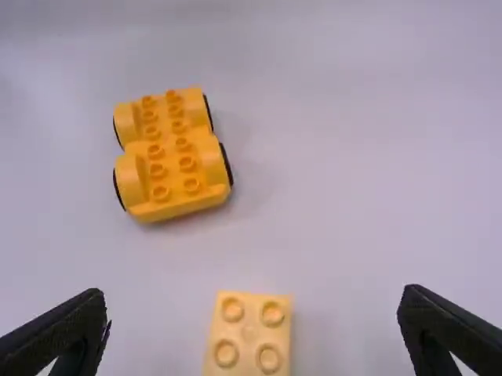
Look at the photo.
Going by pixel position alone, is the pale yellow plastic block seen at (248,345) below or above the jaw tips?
Below

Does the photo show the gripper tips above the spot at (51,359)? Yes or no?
Yes

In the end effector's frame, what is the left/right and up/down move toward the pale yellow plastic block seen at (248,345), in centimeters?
left: 0.2 and down: 3.1

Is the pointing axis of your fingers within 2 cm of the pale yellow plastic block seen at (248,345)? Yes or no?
No

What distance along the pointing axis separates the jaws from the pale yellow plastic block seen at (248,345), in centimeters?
0.9

